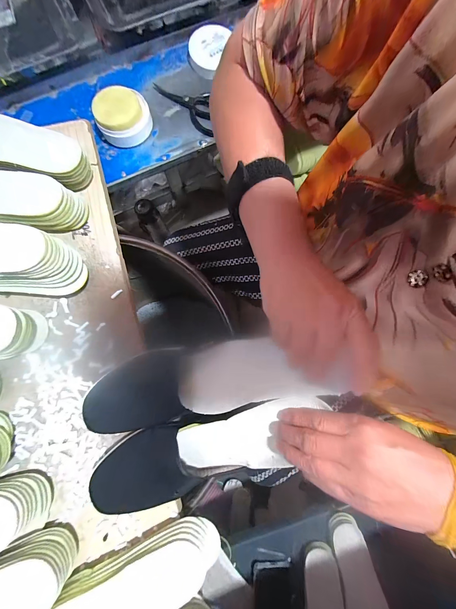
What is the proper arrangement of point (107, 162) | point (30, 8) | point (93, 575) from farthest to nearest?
point (30, 8) > point (107, 162) > point (93, 575)

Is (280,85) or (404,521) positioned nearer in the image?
(404,521)

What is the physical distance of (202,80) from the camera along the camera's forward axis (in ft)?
1.65

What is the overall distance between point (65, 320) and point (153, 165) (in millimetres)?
333

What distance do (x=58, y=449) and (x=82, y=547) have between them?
13.1cm

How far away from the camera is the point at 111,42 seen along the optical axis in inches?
18.69

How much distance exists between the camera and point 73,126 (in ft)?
1.40

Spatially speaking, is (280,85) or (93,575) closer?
(280,85)

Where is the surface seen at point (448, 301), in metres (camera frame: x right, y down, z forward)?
(0.140, -0.002, 0.147)

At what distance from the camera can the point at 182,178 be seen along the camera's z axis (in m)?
0.97

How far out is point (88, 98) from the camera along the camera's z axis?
502 mm

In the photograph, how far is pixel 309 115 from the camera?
210mm

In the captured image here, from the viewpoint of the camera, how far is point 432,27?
0.12 meters

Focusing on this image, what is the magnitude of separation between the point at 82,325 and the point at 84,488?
22.6cm

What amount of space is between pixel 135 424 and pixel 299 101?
0.40 m

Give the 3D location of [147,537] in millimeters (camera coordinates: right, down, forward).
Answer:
(-108, 311, 310)

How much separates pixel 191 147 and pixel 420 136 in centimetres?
43.8

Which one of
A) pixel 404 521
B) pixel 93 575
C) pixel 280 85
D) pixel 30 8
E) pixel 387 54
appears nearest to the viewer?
pixel 387 54

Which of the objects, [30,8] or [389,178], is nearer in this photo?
[389,178]

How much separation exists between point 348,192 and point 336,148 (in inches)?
1.65

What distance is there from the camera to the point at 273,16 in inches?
6.91

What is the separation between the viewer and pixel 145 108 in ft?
1.53

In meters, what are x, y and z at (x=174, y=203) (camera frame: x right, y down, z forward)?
(-0.246, -0.466, 1.067)
